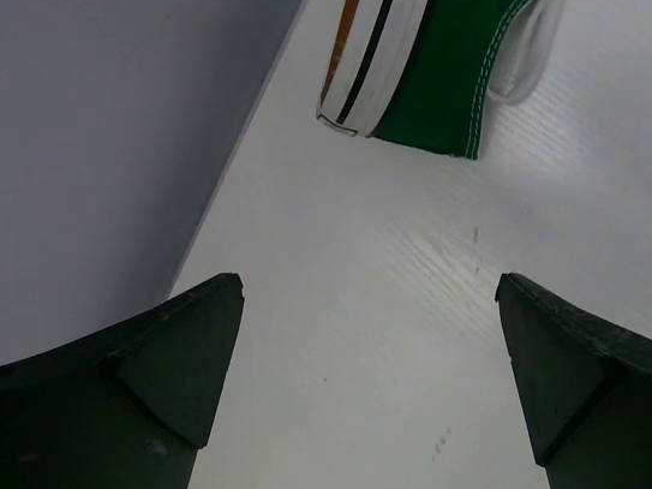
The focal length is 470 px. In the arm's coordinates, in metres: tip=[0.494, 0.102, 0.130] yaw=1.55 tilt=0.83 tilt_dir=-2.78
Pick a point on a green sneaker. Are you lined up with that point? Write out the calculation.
Green sneaker: at (434, 4)
Spot straight below the gripper: (454, 234)
Error right in the picture ≈ 0.007 m, ignoring height (the point only appears left of the landing spot because of the viewpoint)
Error up in the picture ≈ 0.097 m
Picture right, in the arm's axes = (cos(yaw), sin(yaw)) = (cos(1.55), sin(1.55)) = (0.021, 1.000)
Picture up, in the arm's axes = (-sin(yaw), cos(yaw)) = (-1.000, 0.021)
Move = error right · picture right + error up · picture up = 0.007 · (0.021, 1.000) + 0.097 · (-1.000, 0.021) = (-0.097, 0.009) m
Goal = tip + move = (0.494, 0.102) + (-0.097, 0.009) = (0.397, 0.111) m
Distance to move = √((-0.097)² + 0.009²) = 0.097 m
Lined up (within 0.02 m)? 0.097 ≥ 0.02, so no
